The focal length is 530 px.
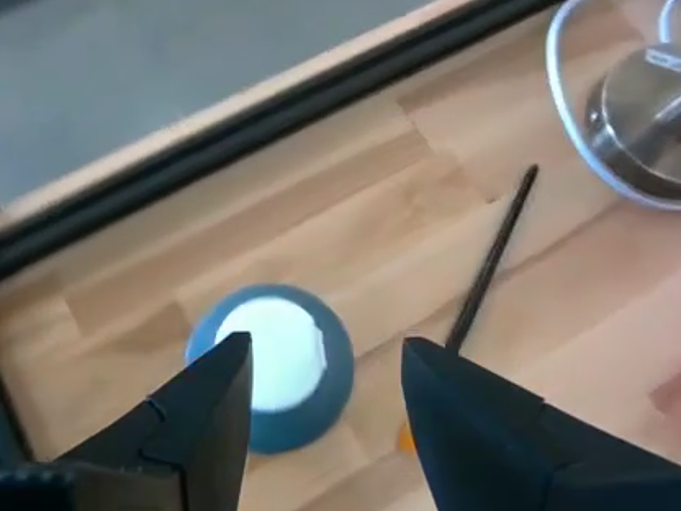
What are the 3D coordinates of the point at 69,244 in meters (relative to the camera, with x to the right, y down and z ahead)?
(-0.155, -0.006, 0.287)

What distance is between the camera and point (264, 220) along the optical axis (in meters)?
0.307

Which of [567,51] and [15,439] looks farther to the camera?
[567,51]

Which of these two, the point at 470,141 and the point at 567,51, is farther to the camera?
the point at 567,51

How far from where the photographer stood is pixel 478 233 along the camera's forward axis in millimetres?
319

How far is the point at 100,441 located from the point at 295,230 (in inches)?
9.82

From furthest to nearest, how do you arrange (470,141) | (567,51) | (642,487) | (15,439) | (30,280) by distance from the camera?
(567,51) → (470,141) → (30,280) → (15,439) → (642,487)

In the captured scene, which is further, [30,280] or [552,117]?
[552,117]

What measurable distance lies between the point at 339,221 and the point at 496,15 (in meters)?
0.168

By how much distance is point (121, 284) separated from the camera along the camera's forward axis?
0.940 ft

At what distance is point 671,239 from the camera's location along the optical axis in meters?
0.331

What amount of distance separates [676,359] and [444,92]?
20.2 centimetres

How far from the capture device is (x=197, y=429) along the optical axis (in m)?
0.065

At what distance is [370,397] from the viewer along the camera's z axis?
28.4cm

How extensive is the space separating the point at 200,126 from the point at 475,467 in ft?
0.887

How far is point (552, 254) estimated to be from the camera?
1.050 ft

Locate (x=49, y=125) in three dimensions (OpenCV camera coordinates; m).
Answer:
(-0.693, -0.312, 1.195)

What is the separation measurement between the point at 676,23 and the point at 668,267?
17.2 cm

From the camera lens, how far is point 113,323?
0.279 m

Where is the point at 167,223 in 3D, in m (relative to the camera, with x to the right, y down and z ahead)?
(-0.101, -0.019, 0.300)

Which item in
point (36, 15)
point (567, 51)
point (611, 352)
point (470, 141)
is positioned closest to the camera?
point (611, 352)

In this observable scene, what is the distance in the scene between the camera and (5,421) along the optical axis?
241mm

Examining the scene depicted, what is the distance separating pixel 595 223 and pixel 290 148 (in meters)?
0.185
